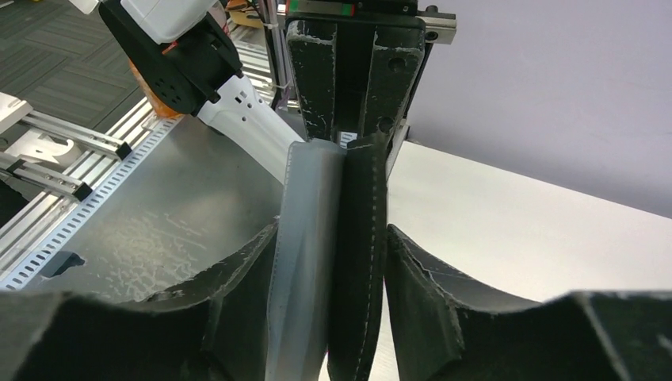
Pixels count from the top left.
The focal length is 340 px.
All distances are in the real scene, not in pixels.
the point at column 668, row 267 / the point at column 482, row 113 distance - 0.388 m
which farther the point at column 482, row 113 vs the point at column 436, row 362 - the point at column 482, row 113
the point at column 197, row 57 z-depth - 0.366 m
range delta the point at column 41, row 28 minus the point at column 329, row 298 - 2.162 m
